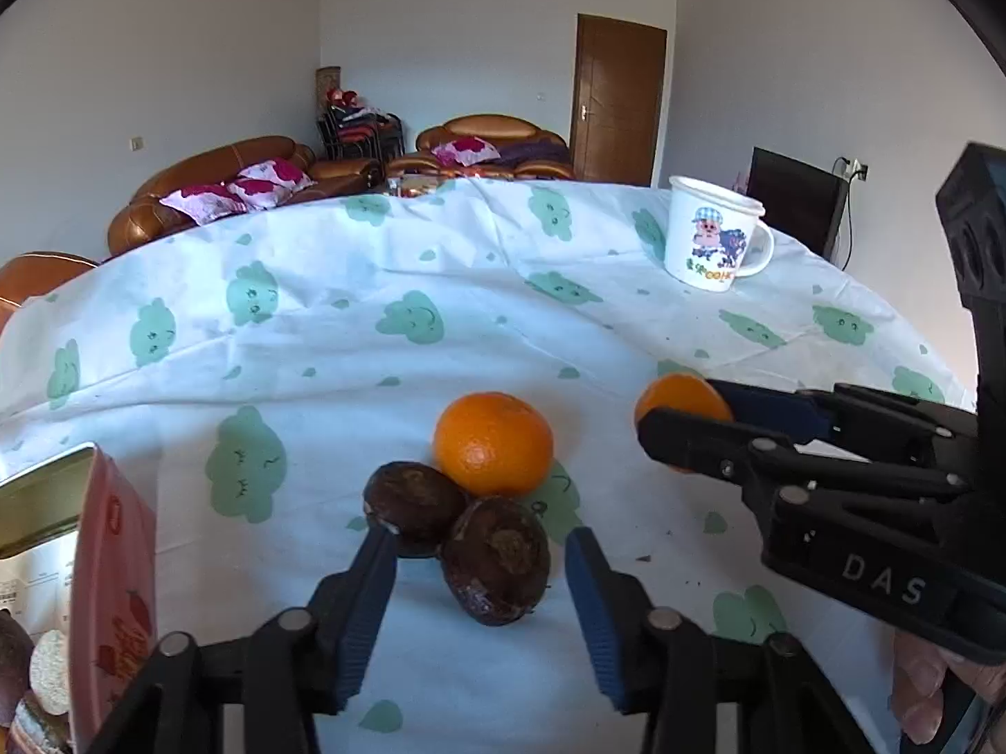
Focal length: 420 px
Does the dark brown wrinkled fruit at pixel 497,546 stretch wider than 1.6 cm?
yes

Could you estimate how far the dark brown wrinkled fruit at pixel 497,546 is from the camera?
I'd estimate 12.8 cm.

